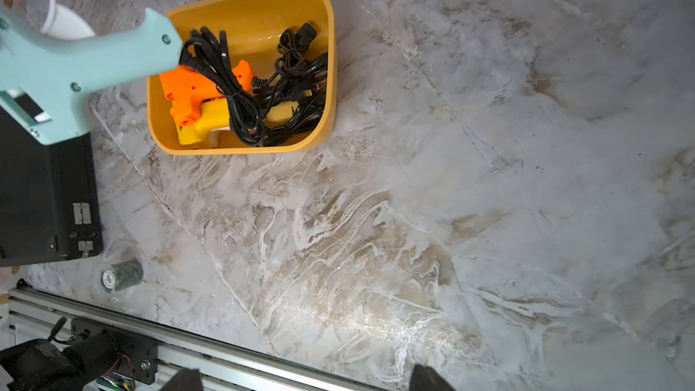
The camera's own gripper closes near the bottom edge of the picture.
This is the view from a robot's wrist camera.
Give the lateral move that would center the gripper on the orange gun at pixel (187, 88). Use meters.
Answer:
left by 0.142 m
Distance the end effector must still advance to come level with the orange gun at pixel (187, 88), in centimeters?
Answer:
29.5 cm
